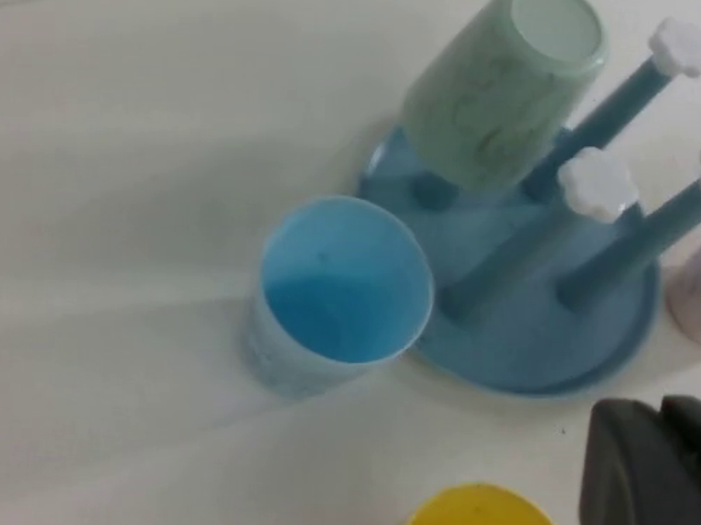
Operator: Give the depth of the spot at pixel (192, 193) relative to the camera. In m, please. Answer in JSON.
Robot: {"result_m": 0.480}
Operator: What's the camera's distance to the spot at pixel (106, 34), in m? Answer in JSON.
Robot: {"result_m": 0.510}
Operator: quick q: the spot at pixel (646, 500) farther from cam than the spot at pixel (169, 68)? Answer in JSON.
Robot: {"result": false}
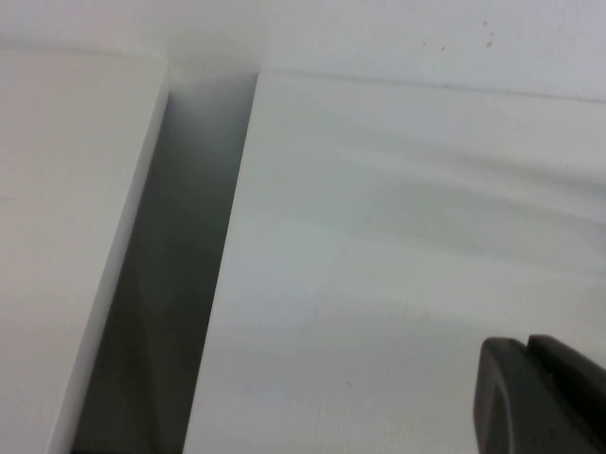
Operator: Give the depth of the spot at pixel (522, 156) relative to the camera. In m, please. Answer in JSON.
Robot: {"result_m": 0.490}
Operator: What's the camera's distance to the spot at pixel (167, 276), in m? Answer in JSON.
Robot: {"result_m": 0.742}
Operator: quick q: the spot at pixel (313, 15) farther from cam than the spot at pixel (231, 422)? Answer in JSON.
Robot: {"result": true}
